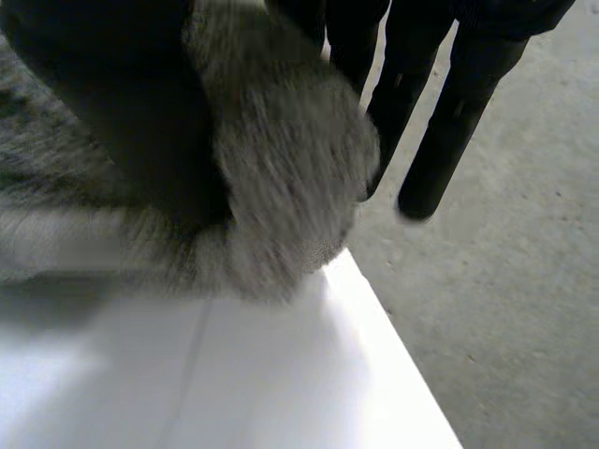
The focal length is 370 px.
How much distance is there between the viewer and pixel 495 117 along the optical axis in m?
0.48

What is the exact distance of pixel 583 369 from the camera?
607mm

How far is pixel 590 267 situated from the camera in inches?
21.79

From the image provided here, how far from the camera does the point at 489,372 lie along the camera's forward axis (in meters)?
0.60

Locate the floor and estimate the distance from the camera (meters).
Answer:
[505,308], 0.564 meters

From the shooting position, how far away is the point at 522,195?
1.683 ft

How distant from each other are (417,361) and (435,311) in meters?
0.09

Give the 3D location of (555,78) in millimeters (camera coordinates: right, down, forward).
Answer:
(333, -184, 469)

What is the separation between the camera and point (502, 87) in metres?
0.47

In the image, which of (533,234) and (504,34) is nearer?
(504,34)

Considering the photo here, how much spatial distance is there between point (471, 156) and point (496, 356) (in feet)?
1.09

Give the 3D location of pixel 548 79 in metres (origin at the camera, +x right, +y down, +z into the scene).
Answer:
(0.325, -0.182, 0.469)

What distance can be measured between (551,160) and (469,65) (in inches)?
19.23

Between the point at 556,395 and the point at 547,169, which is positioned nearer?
the point at 547,169

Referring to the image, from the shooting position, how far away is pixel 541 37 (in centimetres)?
45.3

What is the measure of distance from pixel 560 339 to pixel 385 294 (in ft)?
1.01

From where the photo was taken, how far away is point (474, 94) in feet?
0.40

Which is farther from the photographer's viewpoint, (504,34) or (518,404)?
(518,404)
